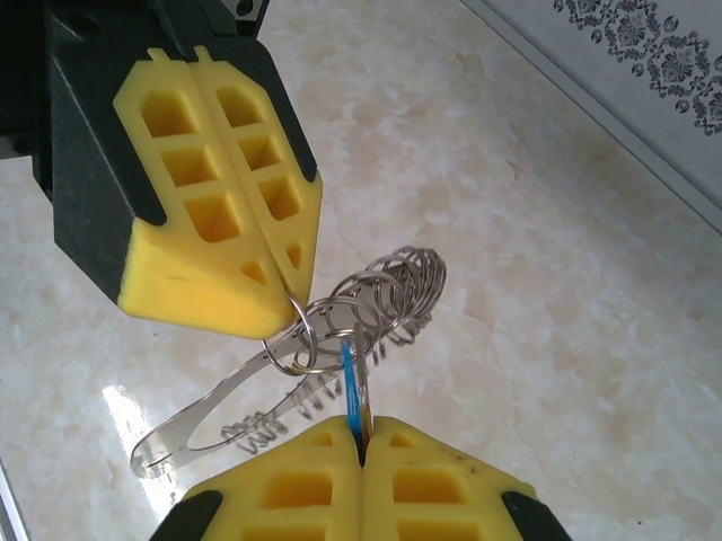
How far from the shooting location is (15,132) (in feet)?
0.375

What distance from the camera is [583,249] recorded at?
451 mm

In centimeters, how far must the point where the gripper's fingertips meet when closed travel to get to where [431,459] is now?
2.4

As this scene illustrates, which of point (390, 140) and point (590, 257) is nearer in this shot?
point (590, 257)

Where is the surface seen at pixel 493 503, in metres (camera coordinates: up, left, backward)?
(-0.031, -0.018, -0.060)

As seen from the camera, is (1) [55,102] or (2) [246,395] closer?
(1) [55,102]

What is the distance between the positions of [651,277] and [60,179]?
49.3 centimetres

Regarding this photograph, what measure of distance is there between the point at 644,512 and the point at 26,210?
0.694 metres

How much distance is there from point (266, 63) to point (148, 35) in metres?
0.028

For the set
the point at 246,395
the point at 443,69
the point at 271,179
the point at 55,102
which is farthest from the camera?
the point at 443,69

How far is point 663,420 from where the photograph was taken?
394mm

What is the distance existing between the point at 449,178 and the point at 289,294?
16.36 inches

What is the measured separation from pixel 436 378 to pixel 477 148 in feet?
0.852

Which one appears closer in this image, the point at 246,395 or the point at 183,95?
the point at 183,95

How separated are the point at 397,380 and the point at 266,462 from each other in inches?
14.06

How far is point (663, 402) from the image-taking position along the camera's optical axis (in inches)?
15.70

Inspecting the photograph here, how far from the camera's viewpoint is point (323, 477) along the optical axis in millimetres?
70

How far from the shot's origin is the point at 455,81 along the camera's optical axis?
1.738ft

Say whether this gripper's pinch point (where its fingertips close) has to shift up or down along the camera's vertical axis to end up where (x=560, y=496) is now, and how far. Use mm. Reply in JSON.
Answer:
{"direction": "down", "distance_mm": 156}

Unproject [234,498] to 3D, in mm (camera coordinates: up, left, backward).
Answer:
(-31, 18, -62)

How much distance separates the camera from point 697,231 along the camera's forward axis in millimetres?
451

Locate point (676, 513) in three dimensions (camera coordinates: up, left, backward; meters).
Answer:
(-0.201, -0.265, -0.370)

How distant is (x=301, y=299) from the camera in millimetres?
104

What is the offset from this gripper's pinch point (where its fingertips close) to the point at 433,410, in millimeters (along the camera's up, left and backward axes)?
(-90, -66, -315)

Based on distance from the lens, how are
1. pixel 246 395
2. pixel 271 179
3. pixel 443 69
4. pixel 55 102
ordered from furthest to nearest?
pixel 443 69 > pixel 246 395 > pixel 271 179 > pixel 55 102

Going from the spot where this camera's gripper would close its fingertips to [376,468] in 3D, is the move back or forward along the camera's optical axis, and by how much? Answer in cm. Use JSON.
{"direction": "back", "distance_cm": 2.3}

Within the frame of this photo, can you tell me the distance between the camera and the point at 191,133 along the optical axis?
0.095m
